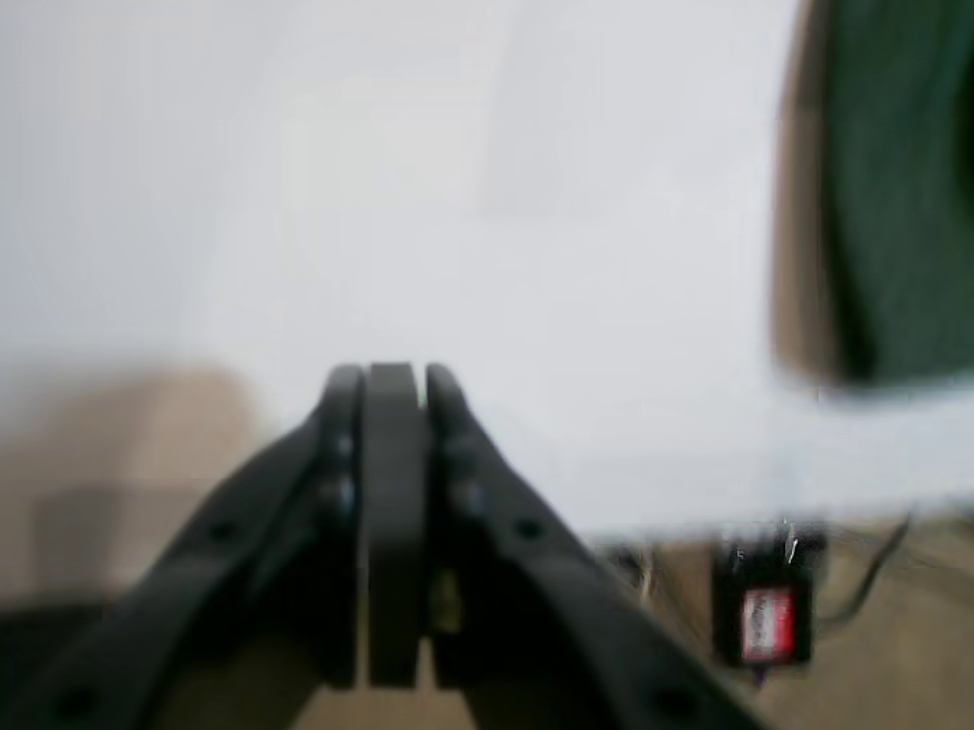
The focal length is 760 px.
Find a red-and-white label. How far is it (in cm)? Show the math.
Location: (766, 614)
Endpoints: (767, 589), (767, 662)
Size in pixels = 662 - 589 = 73 px
True size: about 7.8 cm
Distance from the camera = focal length * true size / size in pixels = 760 * 7.8 / 73 = 81.2 cm
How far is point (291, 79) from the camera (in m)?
0.137
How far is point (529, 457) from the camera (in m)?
0.151
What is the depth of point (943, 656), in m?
0.865
